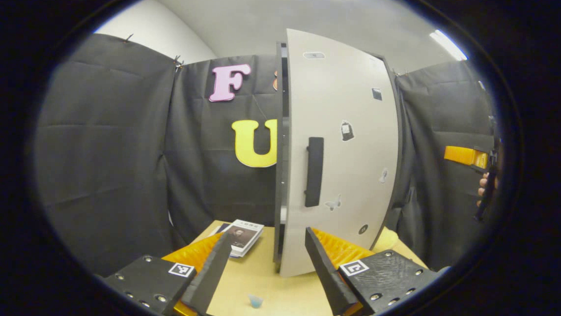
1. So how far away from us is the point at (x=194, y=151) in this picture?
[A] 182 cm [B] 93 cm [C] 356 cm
B
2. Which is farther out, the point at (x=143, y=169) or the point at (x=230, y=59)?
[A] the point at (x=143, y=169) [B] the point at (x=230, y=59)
B
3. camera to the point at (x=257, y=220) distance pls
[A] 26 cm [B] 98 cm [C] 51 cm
B
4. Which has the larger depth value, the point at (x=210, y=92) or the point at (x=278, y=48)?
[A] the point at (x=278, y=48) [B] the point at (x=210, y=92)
B
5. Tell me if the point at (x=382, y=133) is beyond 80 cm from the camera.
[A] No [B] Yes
A
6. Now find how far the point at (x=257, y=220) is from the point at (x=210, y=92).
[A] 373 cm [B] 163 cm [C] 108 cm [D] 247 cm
C
